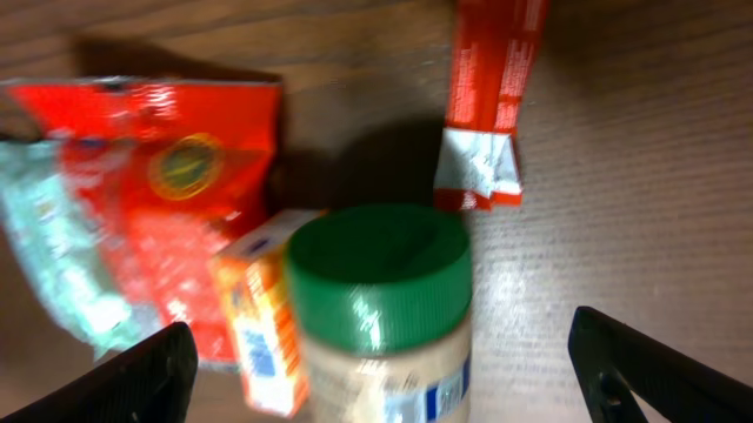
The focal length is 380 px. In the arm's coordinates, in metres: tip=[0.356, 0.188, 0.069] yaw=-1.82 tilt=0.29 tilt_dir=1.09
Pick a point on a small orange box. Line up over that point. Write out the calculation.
Small orange box: at (247, 264)
Where the gripper would land: (388, 311)
Offset right in the picture ≈ -0.055 m
Offset up in the picture ≈ 0.000 m
Picture right, in the arm's axes = (cos(yaw), sin(yaw)) = (cos(-1.82), sin(-1.82)) = (-0.247, -0.969)
Picture up, in the arm's axes = (-sin(yaw), cos(yaw)) = (0.969, -0.247)
Move = offset right · picture right + offset up · picture up = -0.055 · (-0.247, -0.969) + 0.000 · (0.969, -0.247) = (0.014, 0.053) m
Goal = tip + move = (0.356, 0.188) + (0.014, 0.053) = (0.370, 0.241) m
Length of the move = √(0.014² + 0.053²) = 0.055 m
Lined up to begin with (within 0.02 m)? 0.055 ≥ 0.02, so no
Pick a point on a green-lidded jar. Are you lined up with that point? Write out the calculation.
Green-lidded jar: at (380, 269)
Where the gripper would land: (388, 311)
Offset right in the picture ≈ -0.005 m
Offset up in the picture ≈ 0.008 m
Picture right, in the arm's axes = (cos(yaw), sin(yaw)) = (cos(-1.82), sin(-1.82)) = (-0.247, -0.969)
Picture up, in the arm's axes = (-sin(yaw), cos(yaw)) = (0.969, -0.247)
Move = offset right · picture right + offset up · picture up = -0.005 · (-0.247, -0.969) + 0.008 · (0.969, -0.247) = (0.009, 0.003) m
Goal = tip + move = (0.356, 0.188) + (0.009, 0.003) = (0.365, 0.191) m
Length of the move = √(0.009² + 0.003²) = 0.009 m
Lined up (within 0.02 m)? 0.009 < 0.02, so yes
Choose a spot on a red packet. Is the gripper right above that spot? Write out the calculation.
Red packet: at (500, 24)
Where the gripper would land: (388, 311)
Offset right in the picture ≈ 0.022 m
Offset up in the picture ≈ 0.079 m
Picture right, in the arm's axes = (cos(yaw), sin(yaw)) = (cos(-1.82), sin(-1.82)) = (-0.247, -0.969)
Picture up, in the arm's axes = (-sin(yaw), cos(yaw)) = (0.969, -0.247)
Move = offset right · picture right + offset up · picture up = 0.022 · (-0.247, -0.969) + 0.079 · (0.969, -0.247) = (0.071, -0.041) m
Goal = tip + move = (0.356, 0.188) + (0.071, -0.041) = (0.427, 0.147) m
Length of the move = √(0.071² + (-0.041)²) = 0.082 m
Lined up (within 0.02 m)? 0.082 ≥ 0.02, so no
